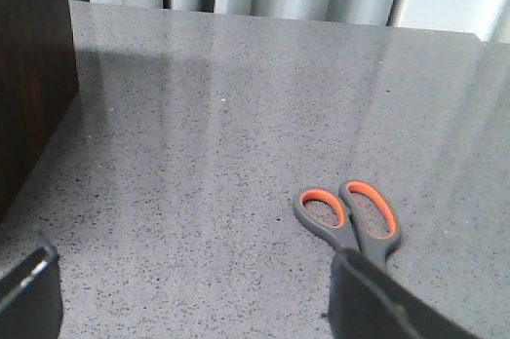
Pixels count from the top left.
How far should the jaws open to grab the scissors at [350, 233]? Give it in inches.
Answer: 3.0 inches
